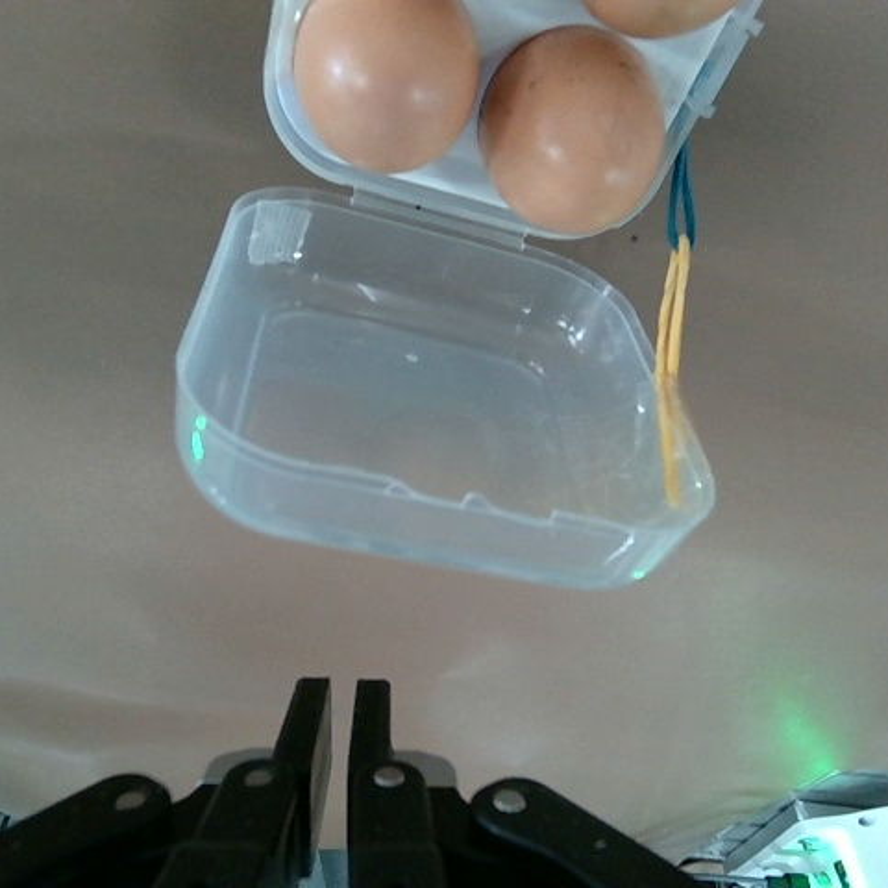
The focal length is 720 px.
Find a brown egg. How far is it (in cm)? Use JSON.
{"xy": [385, 69], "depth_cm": 15.2}
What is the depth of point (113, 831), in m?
0.103
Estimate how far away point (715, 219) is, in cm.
22.8
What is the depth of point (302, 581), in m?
0.369
